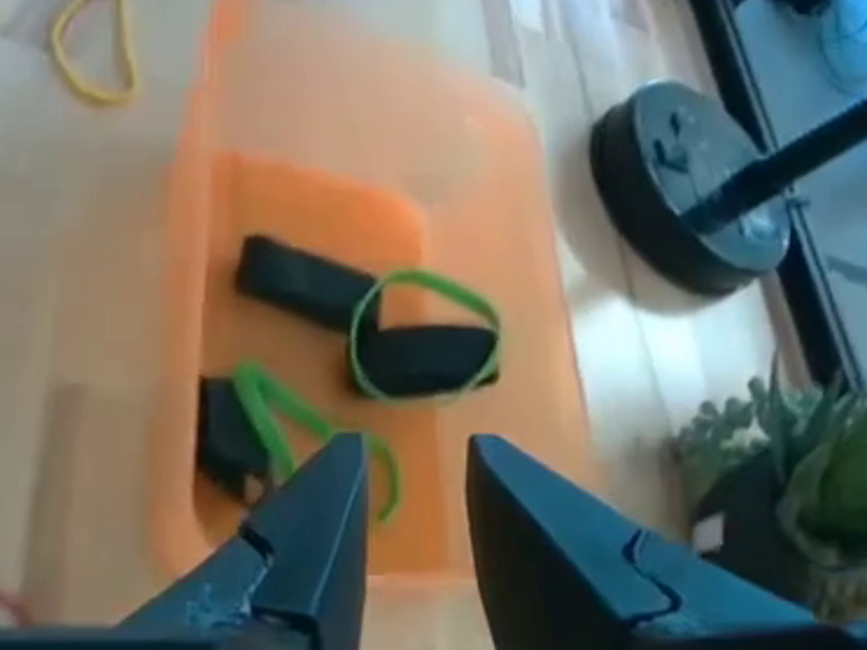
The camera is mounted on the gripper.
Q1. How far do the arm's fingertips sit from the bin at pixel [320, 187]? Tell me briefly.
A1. The bin at pixel [320, 187] is 22.2 centimetres away.

